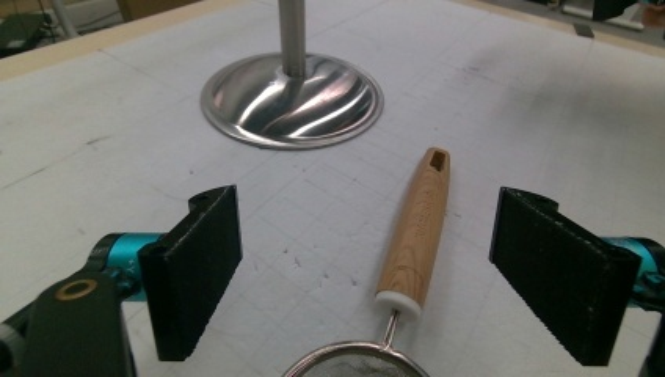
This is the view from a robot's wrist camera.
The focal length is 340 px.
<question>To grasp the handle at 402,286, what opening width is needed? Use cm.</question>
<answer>About 2.2 cm</answer>
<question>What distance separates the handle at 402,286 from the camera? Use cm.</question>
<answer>About 14.4 cm</answer>
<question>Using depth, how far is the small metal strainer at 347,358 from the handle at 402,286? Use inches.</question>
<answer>About 1.5 in</answer>
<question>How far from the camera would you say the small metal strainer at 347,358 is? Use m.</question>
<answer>About 0.141 m</answer>
